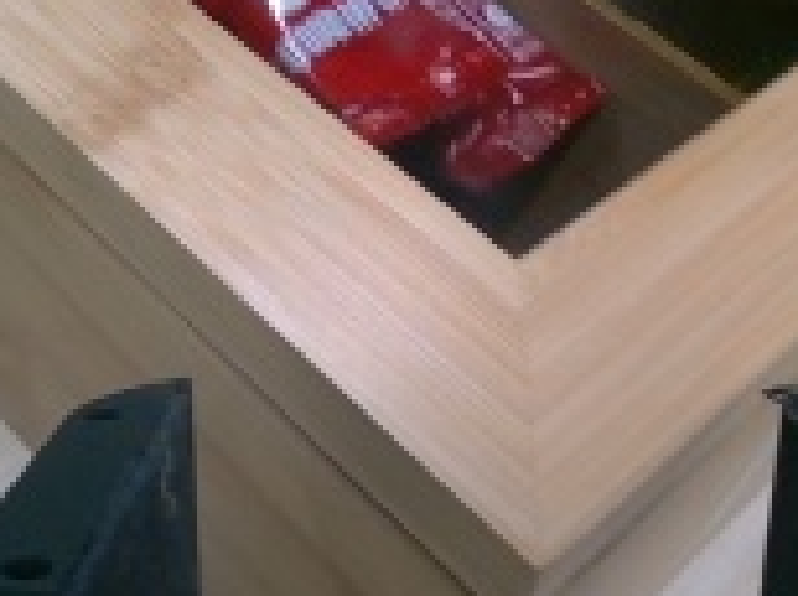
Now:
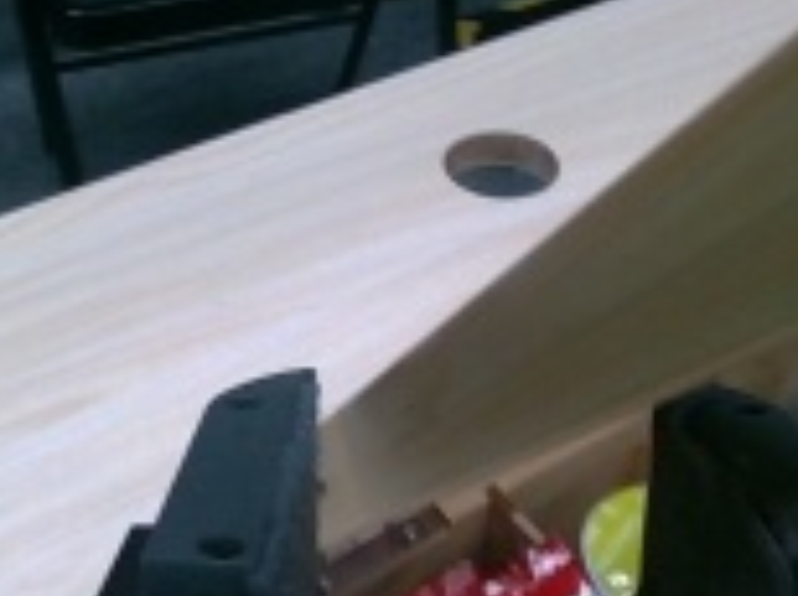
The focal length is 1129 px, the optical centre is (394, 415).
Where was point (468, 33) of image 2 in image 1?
out of view
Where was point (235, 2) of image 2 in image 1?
out of view
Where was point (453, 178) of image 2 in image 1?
out of view
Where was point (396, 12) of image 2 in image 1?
out of view
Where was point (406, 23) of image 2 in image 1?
out of view
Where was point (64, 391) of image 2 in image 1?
out of view
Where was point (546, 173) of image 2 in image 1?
out of view
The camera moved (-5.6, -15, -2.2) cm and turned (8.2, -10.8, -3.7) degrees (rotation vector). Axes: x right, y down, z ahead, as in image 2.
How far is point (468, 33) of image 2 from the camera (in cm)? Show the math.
Match in image 1: out of view, so can't triangulate
Depth ≈ 157.1 cm
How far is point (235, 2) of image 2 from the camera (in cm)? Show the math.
Match in image 1: out of view, so can't triangulate
Depth ≈ 109.9 cm
